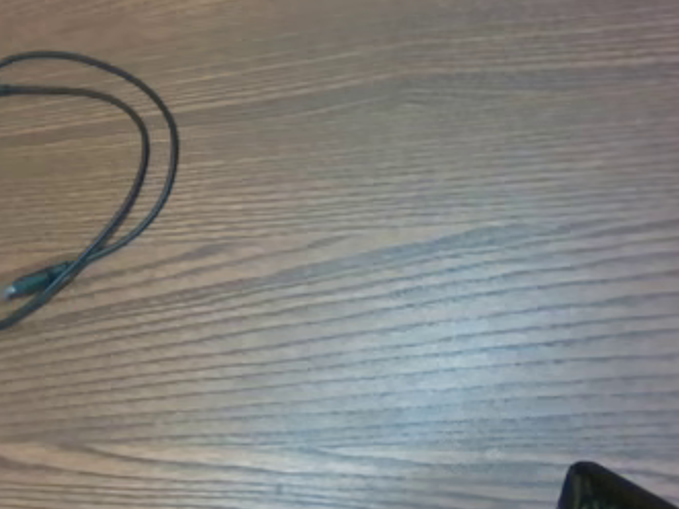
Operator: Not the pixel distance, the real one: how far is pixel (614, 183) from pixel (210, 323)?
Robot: About 23.8 cm.
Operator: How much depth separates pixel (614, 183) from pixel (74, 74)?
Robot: Around 6.7 cm, I think.
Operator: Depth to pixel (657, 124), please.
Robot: About 39.4 cm.
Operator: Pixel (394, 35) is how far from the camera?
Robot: 43.0 cm or so.
